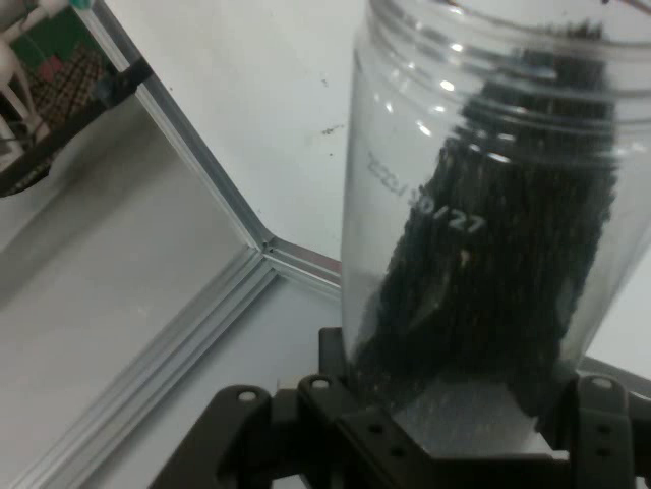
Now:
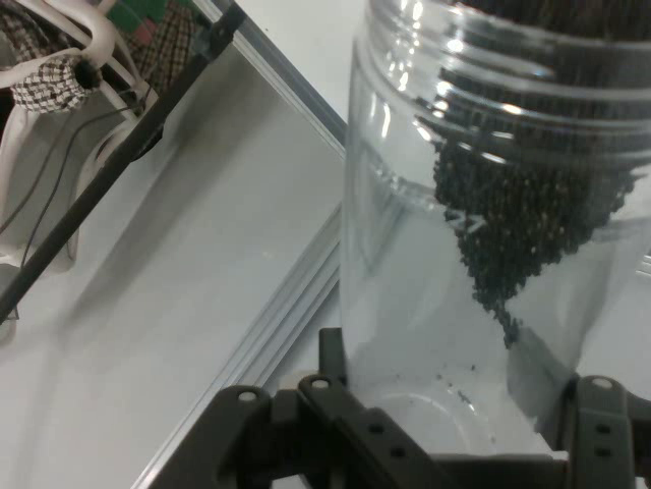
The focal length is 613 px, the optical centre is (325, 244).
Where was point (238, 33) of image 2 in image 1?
[143, 86]
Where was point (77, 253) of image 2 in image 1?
out of view
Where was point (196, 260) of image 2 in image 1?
[61, 307]
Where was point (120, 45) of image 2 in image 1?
[19, 76]
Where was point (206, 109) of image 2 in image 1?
[101, 155]
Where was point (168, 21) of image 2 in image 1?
[75, 63]
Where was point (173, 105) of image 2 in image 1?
[62, 144]
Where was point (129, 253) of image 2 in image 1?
out of view
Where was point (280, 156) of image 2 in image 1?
[170, 213]
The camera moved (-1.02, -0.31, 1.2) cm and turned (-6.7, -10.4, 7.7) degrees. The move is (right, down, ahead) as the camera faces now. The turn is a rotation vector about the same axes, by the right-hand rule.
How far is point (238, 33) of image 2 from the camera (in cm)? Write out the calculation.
Same point in image 1: (143, 86)
Lens distortion: small
Without the rotation = (143, 86) rotated by (6.7, 10.4, -7.7) degrees = (231, 34)
Parallax in x = 231 - 238 = -7 px, too small to triangulate
Estimated depth: about 91.1 cm
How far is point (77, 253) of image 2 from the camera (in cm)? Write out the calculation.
Same point in image 1: out of view, so can't triangulate
Estimated depth: about 195.1 cm
